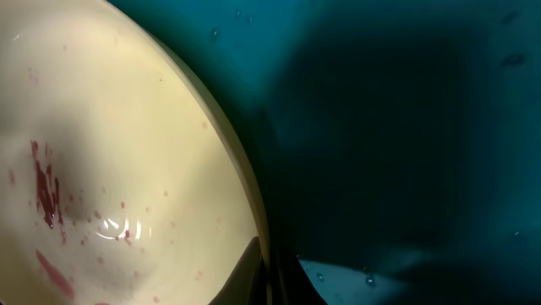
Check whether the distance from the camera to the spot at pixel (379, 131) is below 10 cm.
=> Yes.
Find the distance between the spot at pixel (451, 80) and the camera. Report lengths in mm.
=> ~70 mm.
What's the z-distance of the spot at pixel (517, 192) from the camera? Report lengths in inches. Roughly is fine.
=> ~3 in.
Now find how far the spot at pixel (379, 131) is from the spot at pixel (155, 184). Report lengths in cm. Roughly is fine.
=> ~9 cm.
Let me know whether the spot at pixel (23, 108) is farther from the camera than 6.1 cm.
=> Yes.
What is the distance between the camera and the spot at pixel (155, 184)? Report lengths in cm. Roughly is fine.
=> ~12 cm.
